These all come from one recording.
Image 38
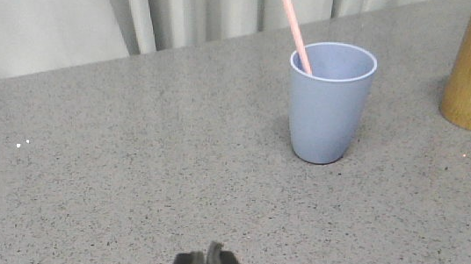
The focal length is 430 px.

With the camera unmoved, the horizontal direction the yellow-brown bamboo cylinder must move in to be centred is left.
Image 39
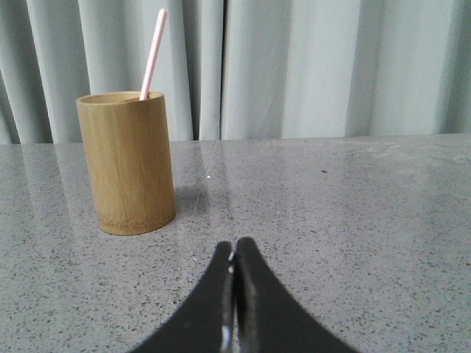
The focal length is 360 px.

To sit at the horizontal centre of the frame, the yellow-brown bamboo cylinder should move right.
